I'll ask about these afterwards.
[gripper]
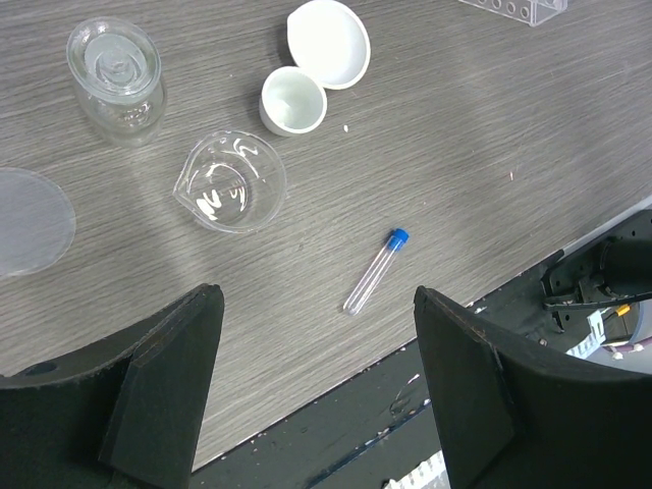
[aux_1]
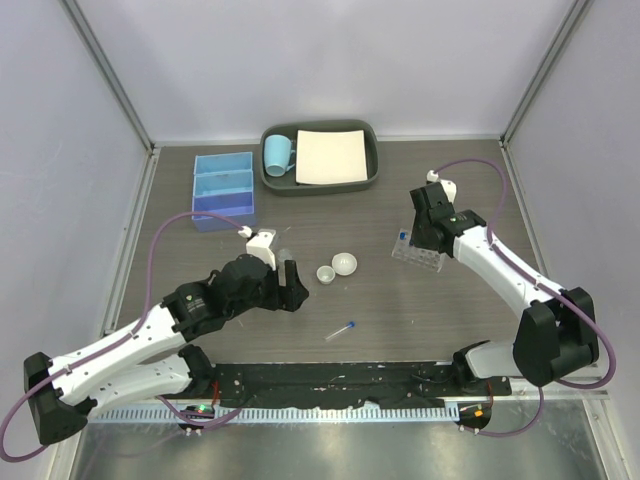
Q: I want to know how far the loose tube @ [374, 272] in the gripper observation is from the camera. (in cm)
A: 33.2
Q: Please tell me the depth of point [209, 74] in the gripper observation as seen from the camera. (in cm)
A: 28.0
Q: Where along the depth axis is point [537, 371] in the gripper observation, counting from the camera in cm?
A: 6.9
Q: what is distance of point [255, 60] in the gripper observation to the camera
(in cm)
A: 29.3
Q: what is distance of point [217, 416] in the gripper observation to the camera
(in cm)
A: 28.5
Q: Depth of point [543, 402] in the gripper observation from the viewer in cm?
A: 6.3
